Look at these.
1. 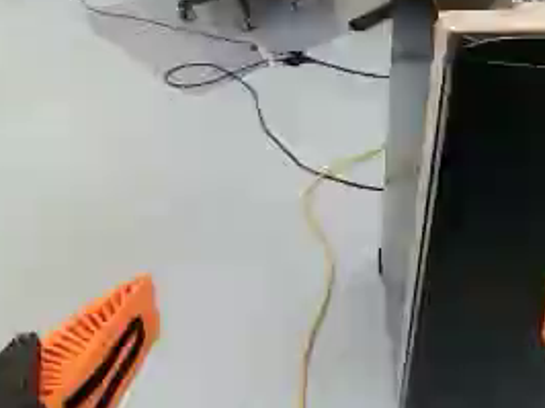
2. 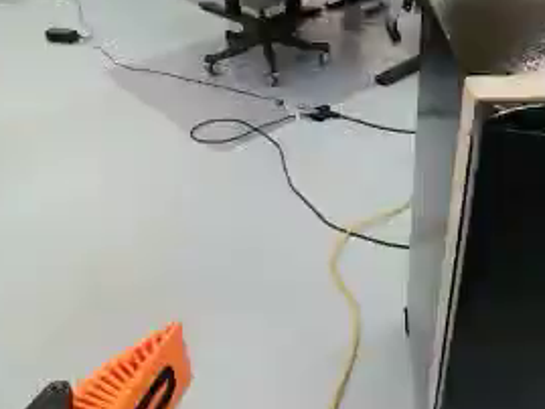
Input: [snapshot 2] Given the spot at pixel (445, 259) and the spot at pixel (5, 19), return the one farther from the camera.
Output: The spot at pixel (5, 19)
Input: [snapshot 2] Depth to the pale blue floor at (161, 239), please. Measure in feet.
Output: 5.3 ft
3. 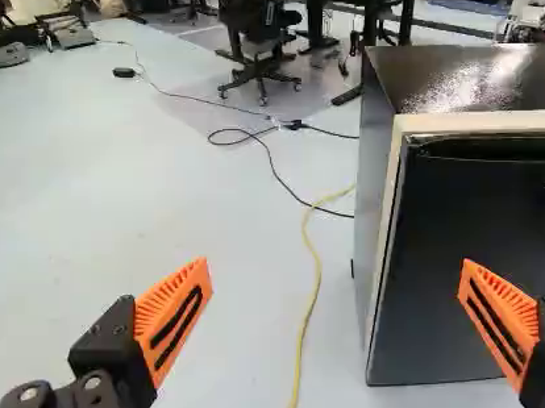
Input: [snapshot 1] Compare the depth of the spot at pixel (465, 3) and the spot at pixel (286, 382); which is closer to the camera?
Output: The spot at pixel (465, 3)
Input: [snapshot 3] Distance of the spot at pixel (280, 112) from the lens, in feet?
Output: 7.6 ft
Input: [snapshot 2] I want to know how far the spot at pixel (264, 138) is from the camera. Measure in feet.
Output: 6.8 ft
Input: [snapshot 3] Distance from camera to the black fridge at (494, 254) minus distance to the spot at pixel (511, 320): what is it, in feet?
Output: 1.2 ft
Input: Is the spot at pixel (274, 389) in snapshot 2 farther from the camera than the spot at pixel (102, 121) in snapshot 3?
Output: No
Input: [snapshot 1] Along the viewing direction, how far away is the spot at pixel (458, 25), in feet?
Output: 1.5 ft
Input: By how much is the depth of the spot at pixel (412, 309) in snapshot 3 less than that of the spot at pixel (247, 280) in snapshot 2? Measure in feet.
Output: 2.7 ft
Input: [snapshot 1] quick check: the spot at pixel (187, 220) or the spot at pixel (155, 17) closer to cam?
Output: The spot at pixel (187, 220)
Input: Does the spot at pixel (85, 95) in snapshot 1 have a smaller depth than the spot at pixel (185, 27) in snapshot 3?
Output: Yes
